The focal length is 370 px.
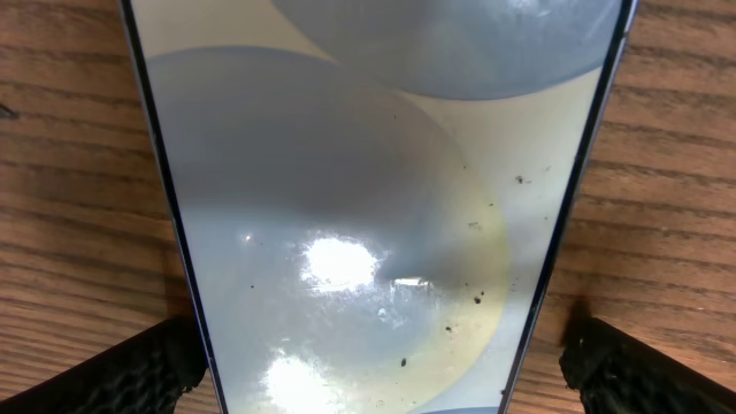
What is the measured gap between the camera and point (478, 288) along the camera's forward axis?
0.281 ft

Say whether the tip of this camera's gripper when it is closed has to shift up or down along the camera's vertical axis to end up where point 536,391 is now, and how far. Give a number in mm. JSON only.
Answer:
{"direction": "down", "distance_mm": 20}

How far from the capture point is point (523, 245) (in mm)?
81

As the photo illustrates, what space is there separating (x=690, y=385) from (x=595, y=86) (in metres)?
0.053

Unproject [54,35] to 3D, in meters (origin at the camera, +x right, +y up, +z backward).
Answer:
(-0.054, 0.030, -0.063)

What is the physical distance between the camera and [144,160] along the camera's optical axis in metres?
0.074

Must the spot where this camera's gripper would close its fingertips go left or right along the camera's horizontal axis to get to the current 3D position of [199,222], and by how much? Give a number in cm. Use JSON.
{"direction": "left", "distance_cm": 3.4}

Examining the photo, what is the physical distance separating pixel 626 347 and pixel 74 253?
121mm

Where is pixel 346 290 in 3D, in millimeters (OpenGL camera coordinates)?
(-5, -19, -85)

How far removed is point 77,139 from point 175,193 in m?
0.021

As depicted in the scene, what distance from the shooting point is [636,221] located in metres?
0.081

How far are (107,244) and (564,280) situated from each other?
10.6 cm

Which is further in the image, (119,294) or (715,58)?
(119,294)

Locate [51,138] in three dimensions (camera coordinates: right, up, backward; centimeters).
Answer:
(-6.2, 1.3, -7.2)

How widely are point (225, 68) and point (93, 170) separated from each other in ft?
0.123

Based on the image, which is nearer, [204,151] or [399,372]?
[204,151]

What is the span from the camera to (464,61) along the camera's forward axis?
63mm

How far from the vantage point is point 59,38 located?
6.3 cm

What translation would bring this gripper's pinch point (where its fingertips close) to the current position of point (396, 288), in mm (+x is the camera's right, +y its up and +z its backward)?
(7, 16, 10)

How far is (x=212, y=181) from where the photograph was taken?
2.86 inches

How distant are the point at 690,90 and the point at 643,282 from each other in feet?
0.149

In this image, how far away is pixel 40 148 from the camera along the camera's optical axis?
0.073 meters

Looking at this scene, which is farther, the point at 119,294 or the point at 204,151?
the point at 119,294

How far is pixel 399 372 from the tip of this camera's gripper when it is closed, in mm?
13

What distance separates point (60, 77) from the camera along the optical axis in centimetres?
6.6
